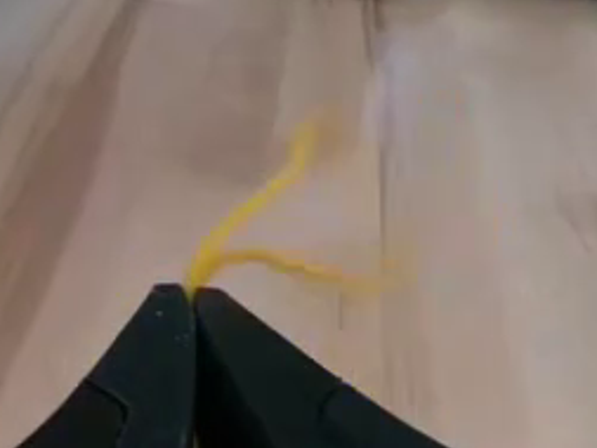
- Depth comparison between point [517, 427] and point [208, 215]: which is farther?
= point [208, 215]
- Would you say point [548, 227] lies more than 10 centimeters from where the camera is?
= Yes
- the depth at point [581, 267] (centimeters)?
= 32.0
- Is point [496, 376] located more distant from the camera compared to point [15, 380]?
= Yes
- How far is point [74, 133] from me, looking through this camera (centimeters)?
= 31.2
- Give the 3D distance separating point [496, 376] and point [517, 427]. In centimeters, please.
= 1.9
